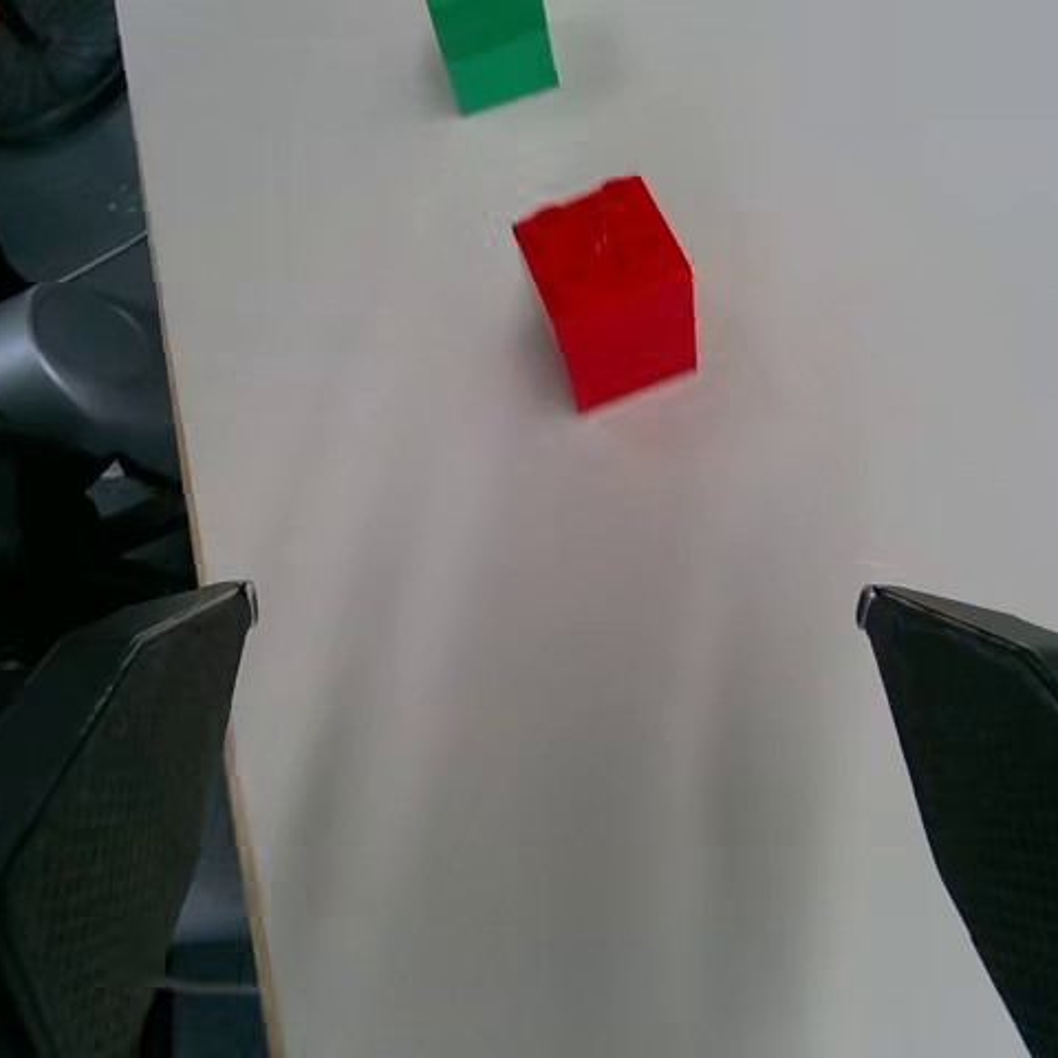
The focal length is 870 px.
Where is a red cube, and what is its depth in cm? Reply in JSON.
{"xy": [609, 265], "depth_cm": 17.3}
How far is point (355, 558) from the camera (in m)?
0.21
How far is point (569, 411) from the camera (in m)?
0.21
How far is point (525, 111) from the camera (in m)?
0.26
